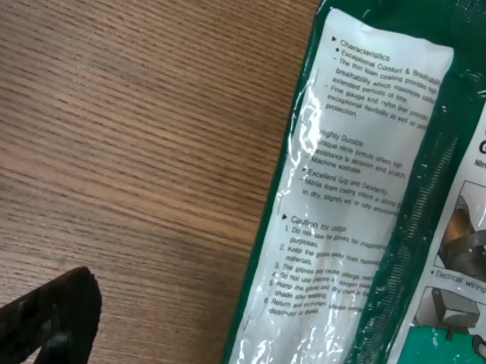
left shift needed to align gripper with the green packet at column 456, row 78?
Answer: No
To line the tool tip up with the green packet, do you move up or down in the image?
Answer: Move the hand up.
Tell me the distance from the viewpoint to the green packet.
Answer: Roughly 151 mm from the viewpoint.
